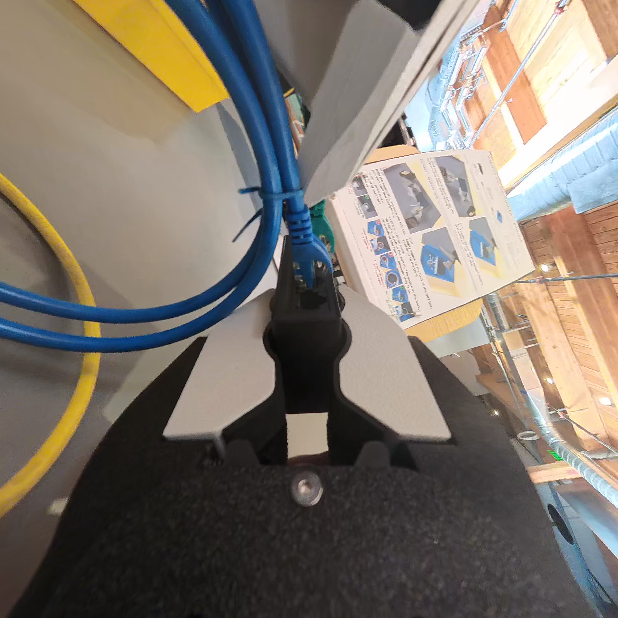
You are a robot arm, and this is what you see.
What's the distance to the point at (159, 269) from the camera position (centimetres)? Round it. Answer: 20 cm.
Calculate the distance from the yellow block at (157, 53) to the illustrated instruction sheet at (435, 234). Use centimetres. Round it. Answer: 44 cm.
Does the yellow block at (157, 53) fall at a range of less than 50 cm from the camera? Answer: Yes.
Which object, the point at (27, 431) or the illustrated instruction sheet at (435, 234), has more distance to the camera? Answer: The illustrated instruction sheet at (435, 234).
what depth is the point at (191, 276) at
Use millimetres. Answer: 228 mm.
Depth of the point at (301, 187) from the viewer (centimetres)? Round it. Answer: 8 cm.
